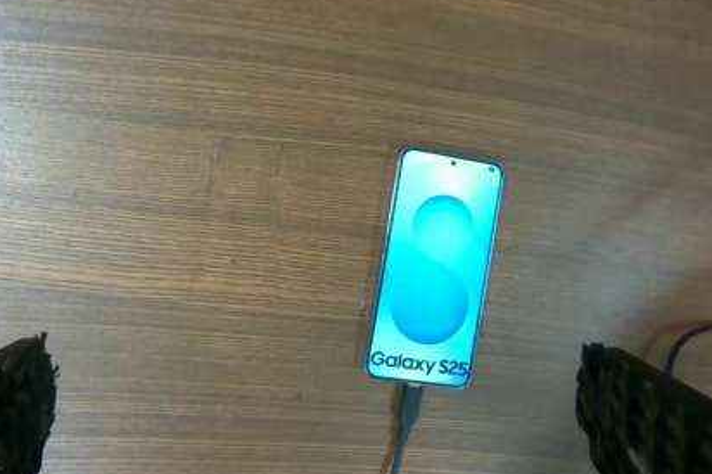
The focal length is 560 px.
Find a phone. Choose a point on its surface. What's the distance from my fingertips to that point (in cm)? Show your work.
Where the fingertips would meet: at (320, 374), depth ≈ 9.5 cm
Phone: at (438, 249), depth ≈ 35.5 cm
Forward = object depth − fingertip depth = 35.5 − 9.5 = 26.0 cm
Right of the fingertips ≈ 7.2 cm
Down from the fingertips ≈ 1.3 cm
Straight-line distance = √(forward² + right² + down²) = √(26.0² + 7.2² + 1.3²) = 27.0 cm
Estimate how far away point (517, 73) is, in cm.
37.5
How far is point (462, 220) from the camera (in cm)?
35.8
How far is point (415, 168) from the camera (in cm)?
35.3
